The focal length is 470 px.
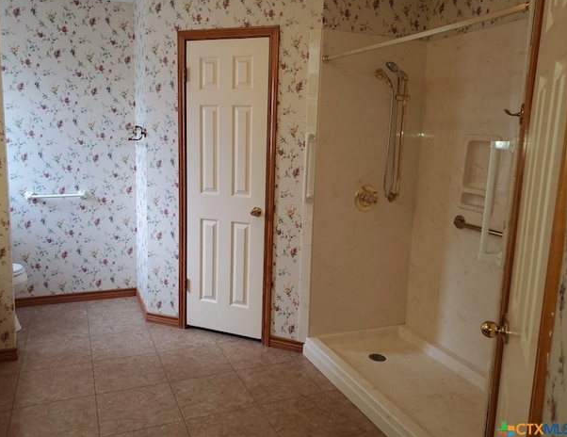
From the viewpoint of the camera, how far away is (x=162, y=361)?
9.52 feet

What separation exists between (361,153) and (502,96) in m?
0.86

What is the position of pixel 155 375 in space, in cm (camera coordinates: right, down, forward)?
(-74, 91, 273)

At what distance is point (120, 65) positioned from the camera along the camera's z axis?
3.71m

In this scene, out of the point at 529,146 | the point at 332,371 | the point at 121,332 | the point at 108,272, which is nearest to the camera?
the point at 529,146

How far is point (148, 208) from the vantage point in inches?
131

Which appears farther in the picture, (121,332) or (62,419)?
(121,332)

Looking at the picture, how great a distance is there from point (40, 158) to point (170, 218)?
3.95 ft

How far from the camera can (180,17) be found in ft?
10.0

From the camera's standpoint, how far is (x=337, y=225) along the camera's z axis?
3018 millimetres

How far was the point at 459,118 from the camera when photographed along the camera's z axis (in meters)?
2.82

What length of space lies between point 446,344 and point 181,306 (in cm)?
182

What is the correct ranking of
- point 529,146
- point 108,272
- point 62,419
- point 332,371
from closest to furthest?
point 529,146 < point 62,419 < point 332,371 < point 108,272

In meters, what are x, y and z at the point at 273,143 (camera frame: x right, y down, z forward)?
(-0.06, -0.47, 2.97)

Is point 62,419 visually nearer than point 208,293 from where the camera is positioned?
Yes

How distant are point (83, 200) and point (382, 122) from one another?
95.2 inches

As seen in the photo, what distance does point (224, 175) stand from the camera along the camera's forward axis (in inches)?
123

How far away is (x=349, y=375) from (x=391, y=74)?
1.85 m

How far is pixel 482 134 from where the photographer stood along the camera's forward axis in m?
2.66

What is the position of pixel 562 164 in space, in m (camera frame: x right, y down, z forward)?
(0.46, -0.09, 0.78)

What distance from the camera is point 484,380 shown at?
8.60 feet

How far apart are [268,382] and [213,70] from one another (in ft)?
6.50
